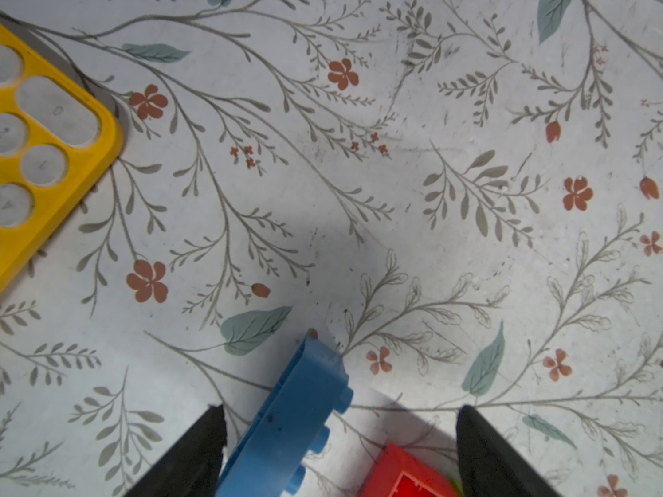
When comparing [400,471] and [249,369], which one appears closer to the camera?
[400,471]

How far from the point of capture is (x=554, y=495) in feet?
0.20

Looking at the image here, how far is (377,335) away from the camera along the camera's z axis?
13.8 cm

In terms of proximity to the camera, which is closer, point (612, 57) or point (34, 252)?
point (34, 252)

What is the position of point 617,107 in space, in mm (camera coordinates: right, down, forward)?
(145, -67, 149)

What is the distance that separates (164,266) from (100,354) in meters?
0.04

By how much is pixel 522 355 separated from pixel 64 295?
210 mm

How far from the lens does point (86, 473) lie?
0.425 ft

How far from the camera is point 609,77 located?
150mm

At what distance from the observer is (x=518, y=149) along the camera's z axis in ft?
0.48

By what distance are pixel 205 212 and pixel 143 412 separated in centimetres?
8.7

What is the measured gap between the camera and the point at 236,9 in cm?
14.3

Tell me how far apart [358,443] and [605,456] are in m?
0.12

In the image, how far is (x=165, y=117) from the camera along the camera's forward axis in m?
0.14

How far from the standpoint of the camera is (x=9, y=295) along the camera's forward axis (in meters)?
0.13

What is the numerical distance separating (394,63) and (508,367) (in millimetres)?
147

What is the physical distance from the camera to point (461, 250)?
0.465 feet

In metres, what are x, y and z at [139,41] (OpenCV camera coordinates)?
(-0.088, -0.089, 0.140)

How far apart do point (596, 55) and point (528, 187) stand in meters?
0.07

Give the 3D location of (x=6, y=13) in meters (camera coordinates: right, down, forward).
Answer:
(-0.144, -0.097, 0.137)
